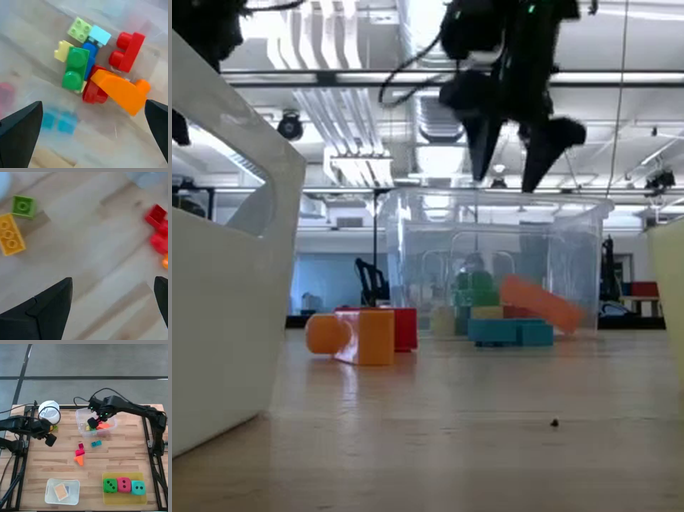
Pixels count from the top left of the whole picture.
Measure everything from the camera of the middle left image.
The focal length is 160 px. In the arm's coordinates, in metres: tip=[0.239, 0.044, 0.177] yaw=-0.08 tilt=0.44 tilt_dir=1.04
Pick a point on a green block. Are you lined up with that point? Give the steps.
Green block: at (22, 207)
Going straight down, the gripper lands at: (85, 269)
Error right in the picture ≈ -0.108 m
Error up in the picture ≈ 0.107 m
Picture right, in the arm's axes = (cos(yaw), sin(yaw)) = (cos(-0.08), sin(-0.08)) = (0.997, -0.080)
Picture up, in the arm's axes = (-sin(yaw), cos(yaw)) = (0.080, 0.997)
Move = error right × picture right + error up × picture up = -0.108 × (0.997, -0.080) + 0.107 × (0.080, 0.997) = (-0.099, 0.115) m
Target = tip + move = (0.239, 0.044) + (-0.099, 0.115) = (0.140, 0.159) m
Distance to move = √((-0.099)² + 0.115²) = 0.152 m
Lined up (within 0.02 m)? 0.152 ≥ 0.02, so no
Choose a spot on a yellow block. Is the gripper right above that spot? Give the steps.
Yellow block: at (8, 234)
Going straight down, the gripper lands at: (85, 269)
Error right in the picture ≈ -0.128 m
Error up in the picture ≈ 0.059 m
Picture right, in the arm's axes = (cos(yaw), sin(yaw)) = (cos(-0.08), sin(-0.08)) = (0.997, -0.080)
Picture up, in the arm's axes = (-sin(yaw), cos(yaw)) = (0.080, 0.997)
Move = error right × picture right + error up × picture up = -0.128 × (0.997, -0.080) + 0.059 × (0.080, 0.997) = (-0.123, 0.069) m
Target = tip + move = (0.239, 0.044) + (-0.123, 0.069) = (0.116, 0.113) m
Distance to move = √((-0.123)² + 0.069²) = 0.141 m
Lined up (within 0.02 m)? 0.141 ≥ 0.02, so no
